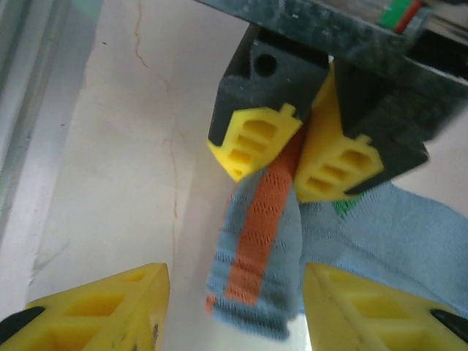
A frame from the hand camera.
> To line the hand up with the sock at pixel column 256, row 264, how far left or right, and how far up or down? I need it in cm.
right by 0.7cm, up by 0.3cm
